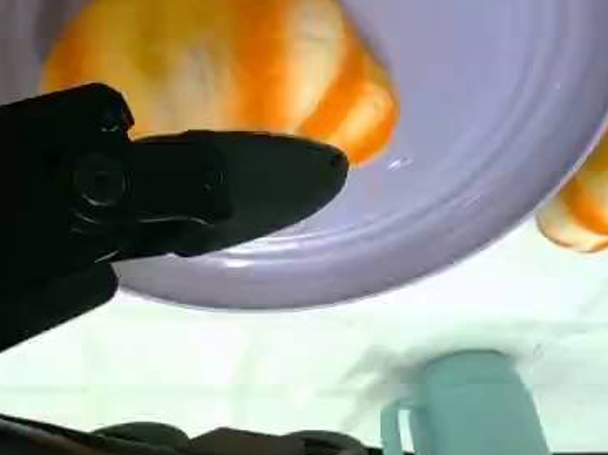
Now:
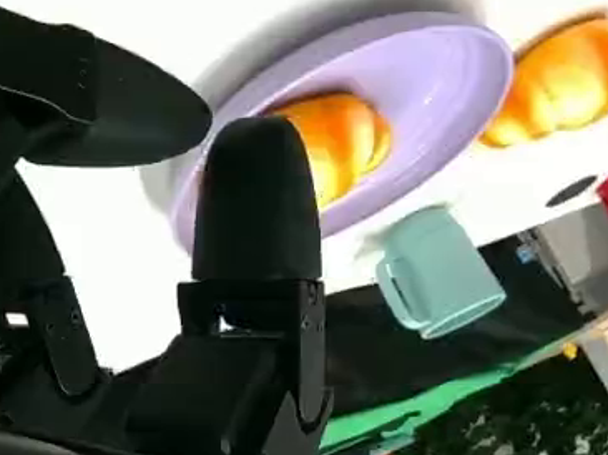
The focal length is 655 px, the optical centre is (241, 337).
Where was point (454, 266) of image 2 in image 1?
[501, 446]
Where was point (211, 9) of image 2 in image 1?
out of view
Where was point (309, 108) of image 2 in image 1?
out of view
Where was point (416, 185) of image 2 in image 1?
[446, 261]
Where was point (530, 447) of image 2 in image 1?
out of view
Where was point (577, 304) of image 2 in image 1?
out of view
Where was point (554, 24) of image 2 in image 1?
out of view
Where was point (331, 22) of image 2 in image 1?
out of view
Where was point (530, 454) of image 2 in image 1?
out of view
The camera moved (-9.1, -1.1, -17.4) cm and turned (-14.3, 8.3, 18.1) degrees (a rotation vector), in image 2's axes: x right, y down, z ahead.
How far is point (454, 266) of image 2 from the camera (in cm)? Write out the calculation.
Match in image 1: (501, 446)
Lens distortion: small
Without the rotation = (501, 446) rotated by (14.3, -8.3, -18.1) degrees = (393, 215)
Parallax in x = 393 − 454 = -61 px
Pixels from centre = 393 − 241 = 152 px
Depth = (focal length × move right − pixels from centre × move ahead) ÷ parallax = (655 × (-9.1) − 152 × (-17.4)) ÷ (-61) = (-5960.5 − (-2644.8)) ÷ (-61) = -3315.7 ÷ (-61) = 54.4 cm
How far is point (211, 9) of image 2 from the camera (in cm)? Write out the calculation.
Match in image 1: out of view, so can't triangulate
Depth by eye ≈ 23.8 cm
